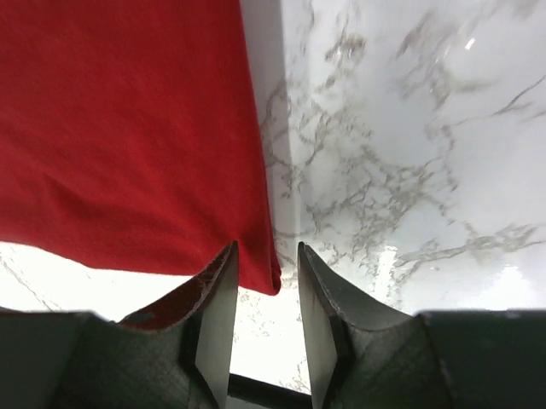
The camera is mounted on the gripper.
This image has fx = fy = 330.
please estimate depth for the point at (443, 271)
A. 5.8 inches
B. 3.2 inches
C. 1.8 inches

A

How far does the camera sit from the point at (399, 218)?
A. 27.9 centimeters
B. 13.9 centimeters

B

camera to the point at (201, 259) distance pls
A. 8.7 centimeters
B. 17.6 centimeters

B

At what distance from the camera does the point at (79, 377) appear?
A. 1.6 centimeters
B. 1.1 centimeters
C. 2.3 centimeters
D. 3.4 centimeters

D

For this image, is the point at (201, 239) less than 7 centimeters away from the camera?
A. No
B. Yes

A

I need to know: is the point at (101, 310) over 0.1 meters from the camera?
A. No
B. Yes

B

